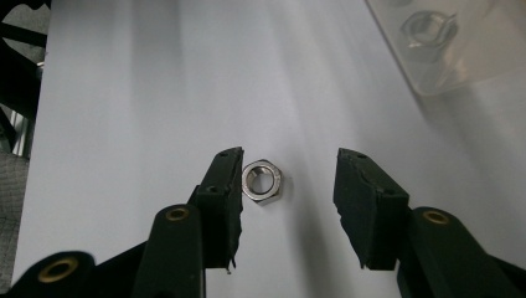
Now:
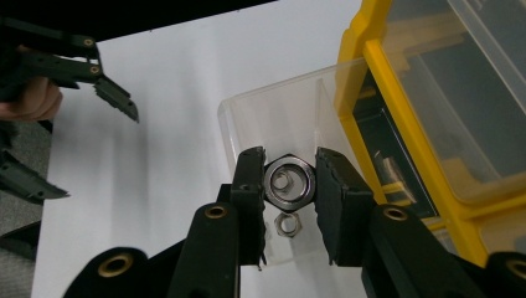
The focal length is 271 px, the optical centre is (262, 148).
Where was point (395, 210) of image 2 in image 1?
on the gripper
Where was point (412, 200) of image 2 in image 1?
out of view
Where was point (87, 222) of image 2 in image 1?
[100, 92]
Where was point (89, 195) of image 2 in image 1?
[103, 61]
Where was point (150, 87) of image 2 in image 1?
out of view
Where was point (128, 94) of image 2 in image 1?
out of view
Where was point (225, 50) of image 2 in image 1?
out of view
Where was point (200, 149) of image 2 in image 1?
out of view
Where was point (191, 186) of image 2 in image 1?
[246, 36]
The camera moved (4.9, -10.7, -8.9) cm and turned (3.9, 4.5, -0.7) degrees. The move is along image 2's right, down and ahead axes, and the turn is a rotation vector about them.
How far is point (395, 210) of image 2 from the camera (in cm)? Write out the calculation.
Same point in image 1: it moves with the camera, so can't triangulate
Depth by eye ≈ 7.0 cm
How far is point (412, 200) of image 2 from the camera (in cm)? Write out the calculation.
Same point in image 1: out of view, so can't triangulate
Depth by eye ≈ 23.3 cm
